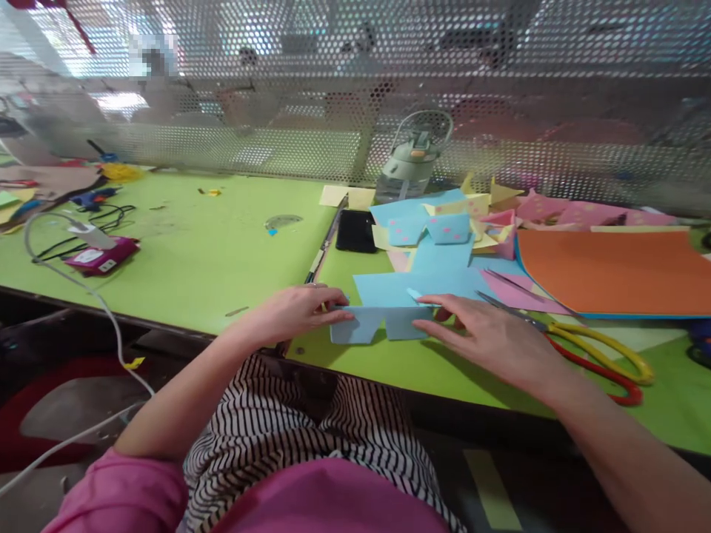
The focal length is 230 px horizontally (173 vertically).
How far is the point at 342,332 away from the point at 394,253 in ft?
0.760

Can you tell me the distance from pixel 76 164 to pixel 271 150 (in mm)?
647

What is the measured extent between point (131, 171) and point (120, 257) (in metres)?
0.498

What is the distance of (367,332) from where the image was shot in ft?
0.998

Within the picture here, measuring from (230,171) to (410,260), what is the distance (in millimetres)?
631

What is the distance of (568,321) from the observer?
0.405 metres

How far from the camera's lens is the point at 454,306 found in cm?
27.7

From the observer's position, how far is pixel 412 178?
1.775 feet

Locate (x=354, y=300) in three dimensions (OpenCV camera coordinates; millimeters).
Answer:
(-4, 69, 362)

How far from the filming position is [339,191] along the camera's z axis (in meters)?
0.547

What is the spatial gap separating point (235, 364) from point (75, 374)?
90.5cm

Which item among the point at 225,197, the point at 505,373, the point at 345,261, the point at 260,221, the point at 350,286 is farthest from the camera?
the point at 225,197

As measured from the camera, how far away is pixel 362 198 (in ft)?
1.801

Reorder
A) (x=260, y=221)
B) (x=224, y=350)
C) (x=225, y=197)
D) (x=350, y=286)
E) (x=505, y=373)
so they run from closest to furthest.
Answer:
1. (x=224, y=350)
2. (x=505, y=373)
3. (x=350, y=286)
4. (x=260, y=221)
5. (x=225, y=197)

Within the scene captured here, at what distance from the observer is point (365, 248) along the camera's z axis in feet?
1.499

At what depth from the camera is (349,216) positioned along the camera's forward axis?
1.719 ft

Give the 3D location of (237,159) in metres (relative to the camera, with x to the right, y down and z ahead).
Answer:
(-0.388, -0.473, 0.708)

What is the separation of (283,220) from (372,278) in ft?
0.837

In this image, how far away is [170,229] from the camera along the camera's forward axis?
0.427m

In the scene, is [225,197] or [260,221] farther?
[225,197]

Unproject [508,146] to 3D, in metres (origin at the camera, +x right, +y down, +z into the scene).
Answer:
(0.474, -0.509, 0.881)

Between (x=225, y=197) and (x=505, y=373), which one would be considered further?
(x=225, y=197)
